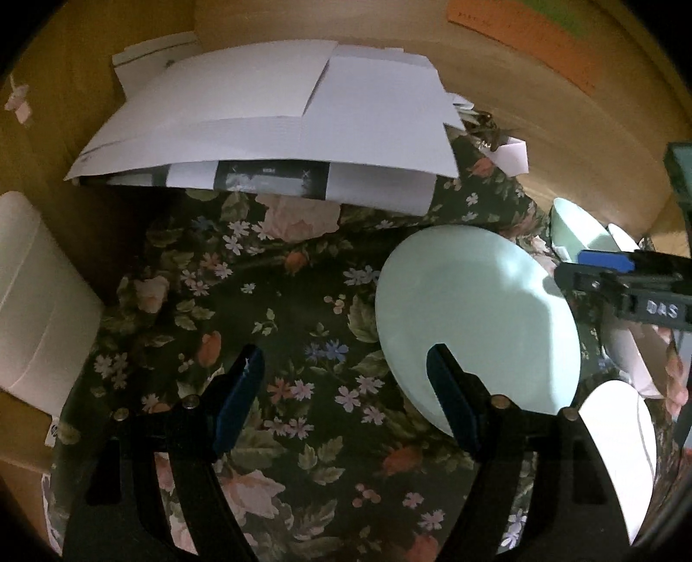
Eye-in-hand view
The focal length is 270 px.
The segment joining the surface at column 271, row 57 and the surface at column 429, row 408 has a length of 9 inches.
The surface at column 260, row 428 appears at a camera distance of 5 inches.
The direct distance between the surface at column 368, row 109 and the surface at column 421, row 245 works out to 5 inches.
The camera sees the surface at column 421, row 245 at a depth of 8 inches.
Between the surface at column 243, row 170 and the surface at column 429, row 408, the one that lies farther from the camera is the surface at column 429, row 408.
